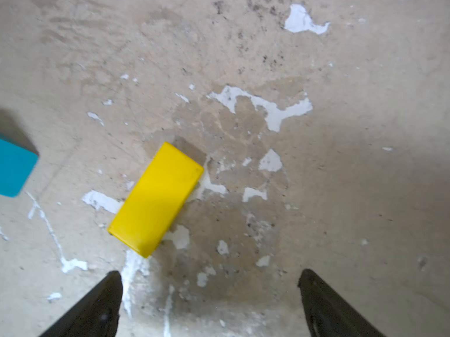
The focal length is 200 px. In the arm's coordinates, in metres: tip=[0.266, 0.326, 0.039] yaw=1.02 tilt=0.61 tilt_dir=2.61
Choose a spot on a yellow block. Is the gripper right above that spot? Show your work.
Yellow block: pixel (162, 190)
Going straight down, the gripper lands at: (207, 264)
Offset right in the picture ≈ -0.025 m
Offset up in the picture ≈ 0.042 m
Picture right, in the arm's axes = (cos(yaw), sin(yaw)) = (cos(1.02), sin(1.02)) = (0.523, 0.852)
Picture up, in the arm's axes = (-sin(yaw), cos(yaw)) = (-0.852, 0.523)
Move = offset right · picture right + offset up · picture up = -0.025 · (0.523, 0.852) + 0.042 · (-0.852, 0.523) = (-0.049, 0.001) m
Target = tip + move = (0.266, 0.326) + (-0.049, 0.001) = (0.217, 0.327) m
Length of the move = √((-0.049)² + 0.001²) = 0.049 m
Lined up (within 0.02 m)? 0.049 ≥ 0.02, so no
